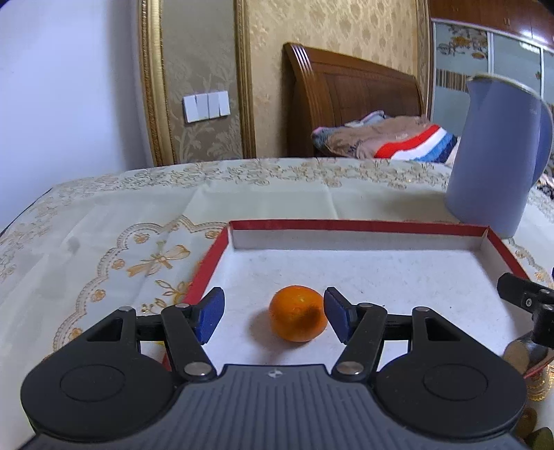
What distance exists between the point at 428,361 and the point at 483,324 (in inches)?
7.65

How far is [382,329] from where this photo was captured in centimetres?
8.0

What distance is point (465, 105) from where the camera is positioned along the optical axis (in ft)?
7.796

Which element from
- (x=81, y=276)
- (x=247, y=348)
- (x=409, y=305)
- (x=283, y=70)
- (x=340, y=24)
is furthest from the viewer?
(x=340, y=24)

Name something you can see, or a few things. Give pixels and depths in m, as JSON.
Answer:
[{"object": "tray", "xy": [346, 227], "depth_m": 0.260}, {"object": "orange", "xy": [298, 313], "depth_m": 0.172}]

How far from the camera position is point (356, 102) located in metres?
1.280

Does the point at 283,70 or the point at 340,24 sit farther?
the point at 340,24

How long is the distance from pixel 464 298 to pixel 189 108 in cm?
86.0

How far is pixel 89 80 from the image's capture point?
544 mm

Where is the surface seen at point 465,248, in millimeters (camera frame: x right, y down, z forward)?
(235, 23, 255)

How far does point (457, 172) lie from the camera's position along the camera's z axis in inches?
12.68

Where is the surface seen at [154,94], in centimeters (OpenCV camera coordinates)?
(-36.1, -40.9, 64.3)

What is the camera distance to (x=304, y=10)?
3.007 ft

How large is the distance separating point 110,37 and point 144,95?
26.7 centimetres

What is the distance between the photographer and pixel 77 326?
0.597 feet

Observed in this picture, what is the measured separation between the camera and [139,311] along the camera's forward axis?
7.83 inches

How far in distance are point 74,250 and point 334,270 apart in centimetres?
34.0

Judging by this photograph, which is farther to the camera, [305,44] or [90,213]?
[305,44]
